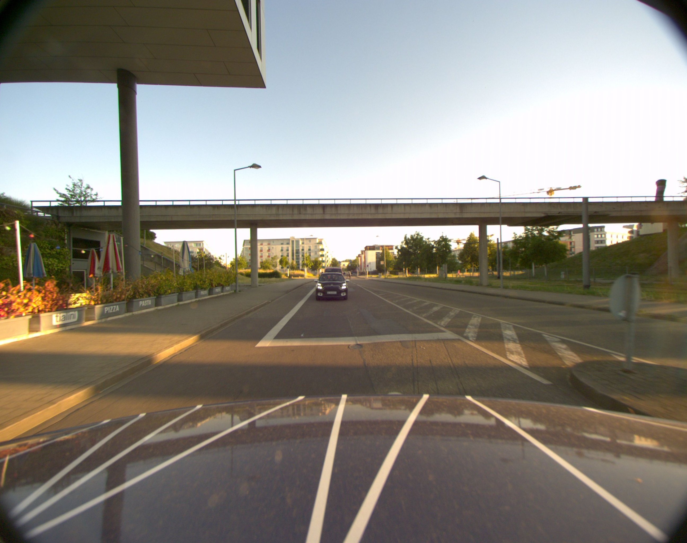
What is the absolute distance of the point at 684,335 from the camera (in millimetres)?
6079

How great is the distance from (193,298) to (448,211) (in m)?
19.3

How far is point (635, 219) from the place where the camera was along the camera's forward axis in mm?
22511

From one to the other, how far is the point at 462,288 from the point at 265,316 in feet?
56.7

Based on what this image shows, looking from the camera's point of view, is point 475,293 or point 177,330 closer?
point 177,330

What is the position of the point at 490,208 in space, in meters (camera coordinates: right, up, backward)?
(12.27, 5.57, -20.37)

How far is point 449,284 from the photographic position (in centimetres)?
2514

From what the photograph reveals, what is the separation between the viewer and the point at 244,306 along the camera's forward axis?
10.9 metres

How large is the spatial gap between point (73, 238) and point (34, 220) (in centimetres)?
313

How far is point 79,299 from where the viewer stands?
6642mm

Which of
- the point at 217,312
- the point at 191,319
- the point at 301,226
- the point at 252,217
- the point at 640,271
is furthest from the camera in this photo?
the point at 640,271

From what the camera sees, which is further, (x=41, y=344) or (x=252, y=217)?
(x=252, y=217)

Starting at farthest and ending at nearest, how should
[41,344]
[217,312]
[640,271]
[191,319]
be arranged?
1. [640,271]
2. [217,312]
3. [191,319]
4. [41,344]

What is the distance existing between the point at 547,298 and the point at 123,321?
742 inches

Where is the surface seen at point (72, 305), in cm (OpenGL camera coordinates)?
(-724, -84, -641)

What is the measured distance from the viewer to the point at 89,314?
6.69m

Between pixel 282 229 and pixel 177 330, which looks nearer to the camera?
pixel 177 330

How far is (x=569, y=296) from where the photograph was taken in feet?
44.2

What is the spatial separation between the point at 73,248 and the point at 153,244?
9685 millimetres

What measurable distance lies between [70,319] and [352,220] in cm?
1672

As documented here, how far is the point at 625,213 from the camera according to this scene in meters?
21.0

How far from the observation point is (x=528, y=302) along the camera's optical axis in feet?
41.0

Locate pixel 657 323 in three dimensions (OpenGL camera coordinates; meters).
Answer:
(9.85, -1.53, -7.59)
